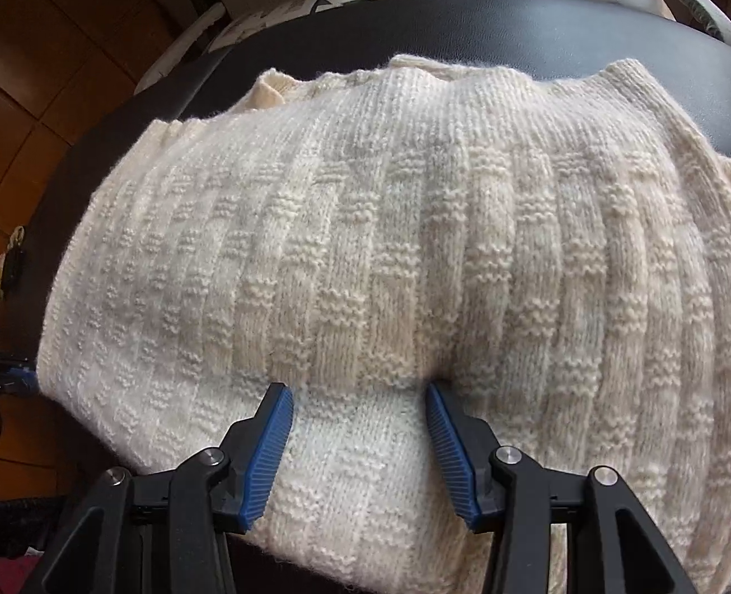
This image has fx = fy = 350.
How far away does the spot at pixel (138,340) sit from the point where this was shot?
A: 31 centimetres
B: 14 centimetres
B
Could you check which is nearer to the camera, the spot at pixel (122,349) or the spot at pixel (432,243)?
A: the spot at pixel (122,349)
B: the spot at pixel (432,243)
B
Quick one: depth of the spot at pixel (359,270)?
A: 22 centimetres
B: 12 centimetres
B
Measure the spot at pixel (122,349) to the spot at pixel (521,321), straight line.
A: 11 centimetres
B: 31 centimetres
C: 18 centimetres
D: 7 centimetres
C
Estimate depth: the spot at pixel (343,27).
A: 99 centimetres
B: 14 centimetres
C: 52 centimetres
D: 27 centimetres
D
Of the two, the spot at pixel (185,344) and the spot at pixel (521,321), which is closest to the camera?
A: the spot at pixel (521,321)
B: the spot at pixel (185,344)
A
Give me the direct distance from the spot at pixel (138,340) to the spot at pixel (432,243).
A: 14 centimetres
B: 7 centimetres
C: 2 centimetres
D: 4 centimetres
A
